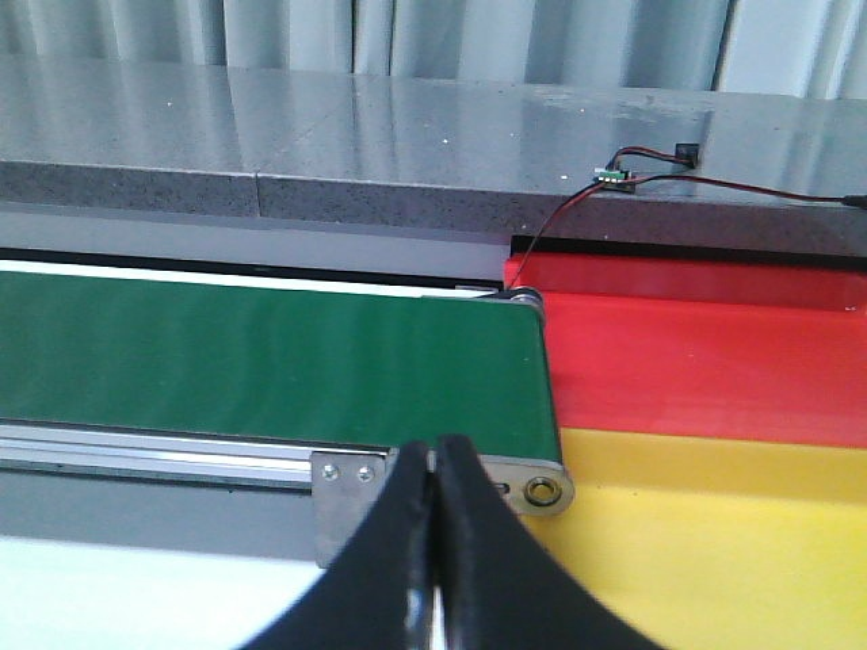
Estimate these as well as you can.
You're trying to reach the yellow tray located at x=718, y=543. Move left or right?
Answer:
right
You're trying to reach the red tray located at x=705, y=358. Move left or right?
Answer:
right
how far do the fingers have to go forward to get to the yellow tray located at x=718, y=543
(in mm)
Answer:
178 mm
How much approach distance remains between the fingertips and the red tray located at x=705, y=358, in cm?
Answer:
36.0 cm
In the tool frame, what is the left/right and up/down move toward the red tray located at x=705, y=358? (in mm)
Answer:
right by 201 mm and down by 139 mm
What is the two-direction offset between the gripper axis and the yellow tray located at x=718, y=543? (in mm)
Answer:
right by 141 mm and down by 158 mm
